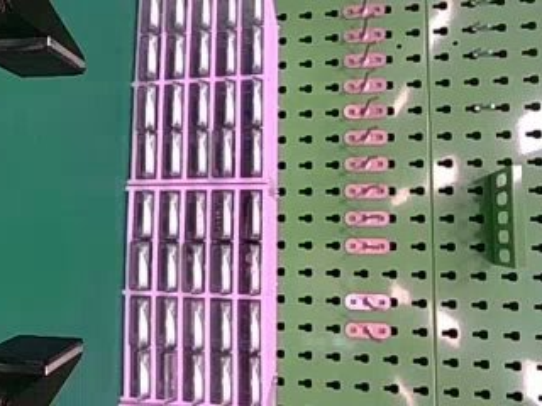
Q1. Which object has the greater depth, the point at (466,364) or the point at (12,131)?
A1. point at (466,364)

Q2. Could you estimate how far the point at (266,70) is from the camera in mm? Leave out the unit.
A2. 577

Q3. Give the 3D distance separating the point at (530,237) and the point at (466,364). I need it in mm. Leave out the unit.
A3. 244

Q4. What's the range from the camera to the point at (392,339) in mm? Leave out the unit.
A4. 647

Q5. Tell me the distance between the camera and the point at (508,362). I need it in mm. Leave out the unit.
A5. 629

